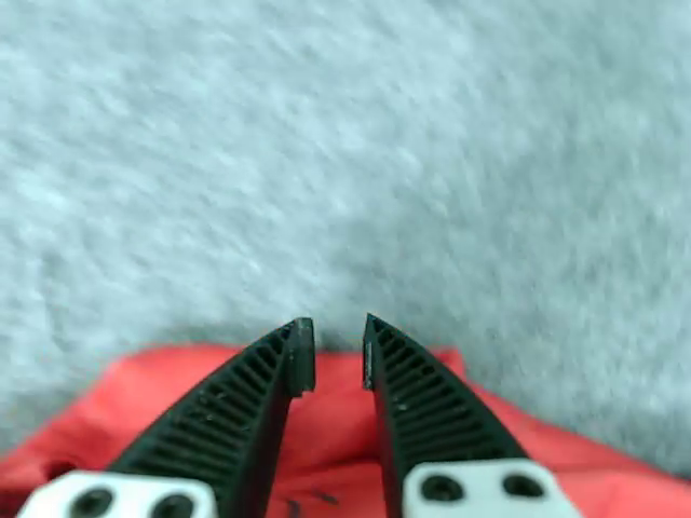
Q1. Given the spot at (558, 233) and the spot at (276, 419), return the one closer to the camera.
A1. The spot at (276, 419), it seems.

Q2. How far into the scene is the spot at (164, 298), counting from the camera? (Unit: millimetres)
A2. Looks like 155 millimeters.

Q3. How far back from the lens is the spot at (414, 201)? (Unit: millimetres)
A3. Approximately 152 millimeters.

Q4. Find the distance between the spot at (106, 153) and the camera. (Unit: millimetres)
A4. Its depth is about 138 millimeters.

Q5. Checking: how far is the spot at (106, 153) from the spot at (676, 335)? (Unit: millimetres)
A5. roughly 195 millimeters

Q6. How far from the camera would you say the spot at (676, 335) is? (Unit: millimetres)
A6. Looks like 172 millimeters.

Q7. I want to know how far the spot at (599, 97) is from the camera. (Unit: millimetres)
A7. About 149 millimeters from the camera.

Q8. What distance is there between the spot at (164, 298) and the spot at (276, 419)? (Unit: millimetres)
A8. That's roughly 65 millimeters.

